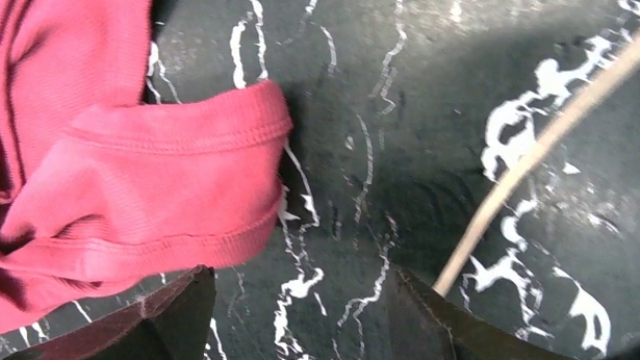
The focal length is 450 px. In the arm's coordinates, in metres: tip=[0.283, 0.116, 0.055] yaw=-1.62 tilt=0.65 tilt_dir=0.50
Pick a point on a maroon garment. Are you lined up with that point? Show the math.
Maroon garment: at (64, 190)
Going straight down, the gripper lands at: (338, 232)
Gap right in the picture ≈ -0.105 m
Gap up in the picture ≈ 0.018 m
Picture right, in the arm's axes = (cos(yaw), sin(yaw)) = (cos(-1.62), sin(-1.62)) = (-0.049, -0.999)
Picture up, in the arm's axes = (-sin(yaw), cos(yaw)) = (0.999, -0.049)
Move = gap right × picture right + gap up × picture up = -0.105 × (-0.049, -0.999) + 0.018 × (0.999, -0.049) = (0.023, 0.104) m
Target = tip + move = (0.283, 0.116) + (0.023, 0.104) = (0.306, 0.220) m
Length of the move = √(0.023² + 0.104²) = 0.107 m
Lined up (within 0.02 m)? 0.107 ≥ 0.02, so no
